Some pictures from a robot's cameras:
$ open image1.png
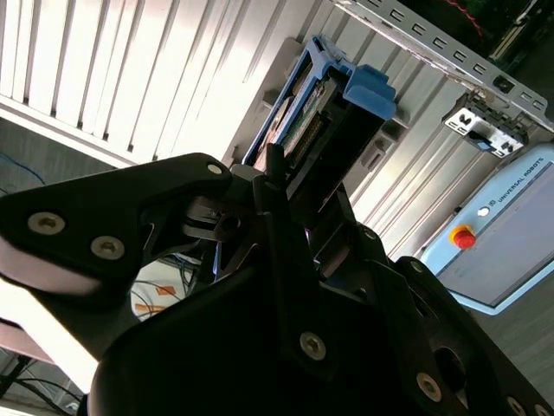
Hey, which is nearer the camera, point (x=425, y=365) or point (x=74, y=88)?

point (x=425, y=365)

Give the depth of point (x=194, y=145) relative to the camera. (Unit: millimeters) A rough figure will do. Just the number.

528

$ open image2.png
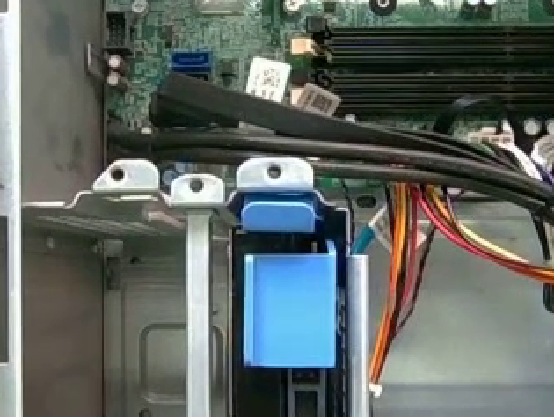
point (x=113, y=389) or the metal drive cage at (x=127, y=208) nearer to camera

metal drive cage at (x=127, y=208)

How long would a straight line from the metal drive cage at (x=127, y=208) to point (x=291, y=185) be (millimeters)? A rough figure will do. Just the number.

50

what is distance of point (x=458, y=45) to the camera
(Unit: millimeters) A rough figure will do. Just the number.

300

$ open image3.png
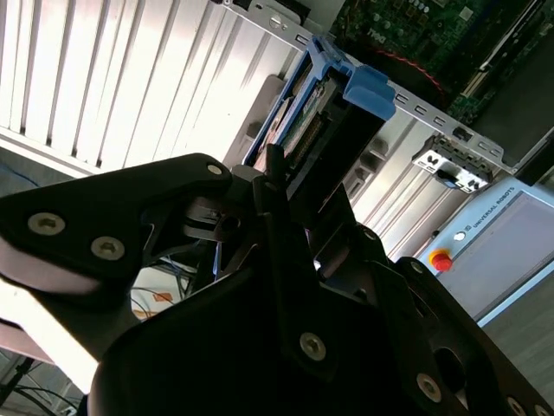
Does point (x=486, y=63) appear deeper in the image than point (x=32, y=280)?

Yes.

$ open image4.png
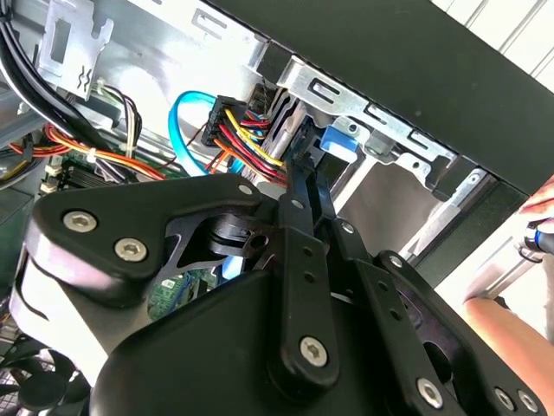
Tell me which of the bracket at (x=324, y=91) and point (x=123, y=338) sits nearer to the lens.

point (x=123, y=338)

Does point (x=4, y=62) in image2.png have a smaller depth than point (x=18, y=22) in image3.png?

Yes.

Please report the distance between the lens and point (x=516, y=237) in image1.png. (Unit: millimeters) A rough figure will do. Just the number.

553

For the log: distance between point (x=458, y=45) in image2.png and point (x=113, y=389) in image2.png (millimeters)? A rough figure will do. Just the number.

211

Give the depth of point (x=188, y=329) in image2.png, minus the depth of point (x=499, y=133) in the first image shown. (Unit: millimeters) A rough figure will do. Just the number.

-199

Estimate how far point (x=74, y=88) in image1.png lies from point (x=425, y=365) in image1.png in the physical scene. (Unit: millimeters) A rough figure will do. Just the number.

563

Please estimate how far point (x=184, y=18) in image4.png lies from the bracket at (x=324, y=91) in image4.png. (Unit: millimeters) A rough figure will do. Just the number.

55

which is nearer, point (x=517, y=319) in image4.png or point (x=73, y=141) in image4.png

point (x=73, y=141) in image4.png

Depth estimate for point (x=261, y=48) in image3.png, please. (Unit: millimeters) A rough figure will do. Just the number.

451

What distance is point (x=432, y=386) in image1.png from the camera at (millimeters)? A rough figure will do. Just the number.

71

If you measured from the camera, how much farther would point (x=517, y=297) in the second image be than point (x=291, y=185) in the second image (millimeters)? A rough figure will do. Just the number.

152

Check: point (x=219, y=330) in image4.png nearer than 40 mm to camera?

No.

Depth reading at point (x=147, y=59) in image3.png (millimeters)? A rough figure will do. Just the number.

464

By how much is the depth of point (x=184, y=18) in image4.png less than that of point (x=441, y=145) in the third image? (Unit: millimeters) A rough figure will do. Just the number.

266

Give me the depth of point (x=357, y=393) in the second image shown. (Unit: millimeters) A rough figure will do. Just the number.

165

